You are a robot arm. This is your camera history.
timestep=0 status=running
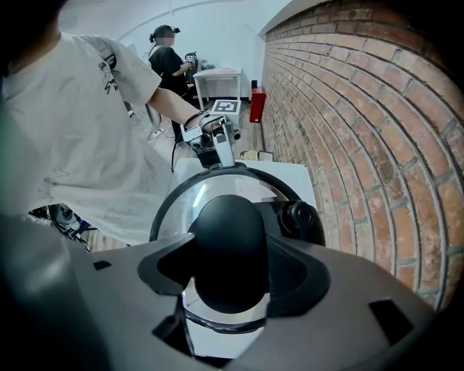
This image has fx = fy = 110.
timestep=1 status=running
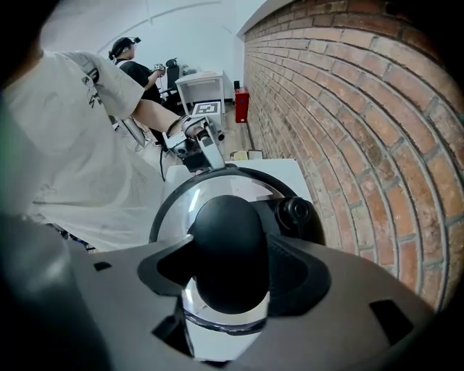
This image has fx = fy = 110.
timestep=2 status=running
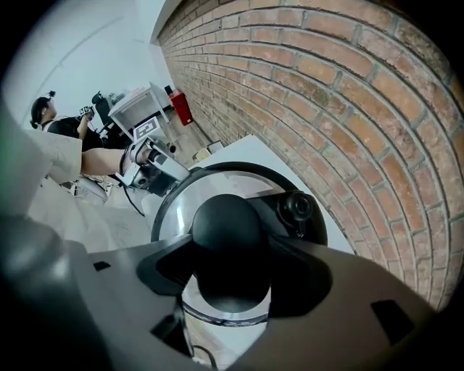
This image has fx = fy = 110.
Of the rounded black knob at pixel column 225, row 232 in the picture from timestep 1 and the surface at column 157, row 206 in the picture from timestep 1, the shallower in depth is the rounded black knob at pixel column 225, row 232 in the picture from timestep 1.
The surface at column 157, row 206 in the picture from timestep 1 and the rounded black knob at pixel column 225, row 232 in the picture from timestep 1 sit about 16 in from each other.
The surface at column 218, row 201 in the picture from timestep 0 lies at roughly 4 in from the camera.
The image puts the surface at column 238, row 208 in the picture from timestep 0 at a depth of 4 in.
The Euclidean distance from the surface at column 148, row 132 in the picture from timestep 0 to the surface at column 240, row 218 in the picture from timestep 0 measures 105 in.
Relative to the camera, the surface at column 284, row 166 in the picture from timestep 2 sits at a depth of 17 in.
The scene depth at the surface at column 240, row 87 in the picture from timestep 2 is 16 in.
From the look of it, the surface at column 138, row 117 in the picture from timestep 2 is 71 in from the camera.
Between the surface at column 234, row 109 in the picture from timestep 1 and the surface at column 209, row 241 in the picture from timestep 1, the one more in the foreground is the surface at column 209, row 241 in the picture from timestep 1.
